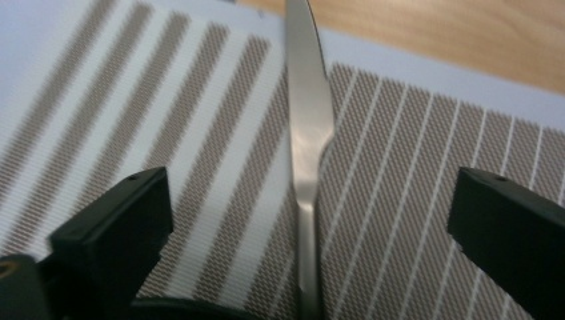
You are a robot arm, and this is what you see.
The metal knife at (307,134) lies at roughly 140 mm from the camera.
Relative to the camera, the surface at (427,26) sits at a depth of 155 mm.
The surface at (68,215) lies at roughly 135 mm from the camera.
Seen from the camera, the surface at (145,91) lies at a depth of 147 mm.
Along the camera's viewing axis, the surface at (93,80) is 149 mm out.
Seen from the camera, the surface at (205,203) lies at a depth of 135 mm.
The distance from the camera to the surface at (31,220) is 135 mm.
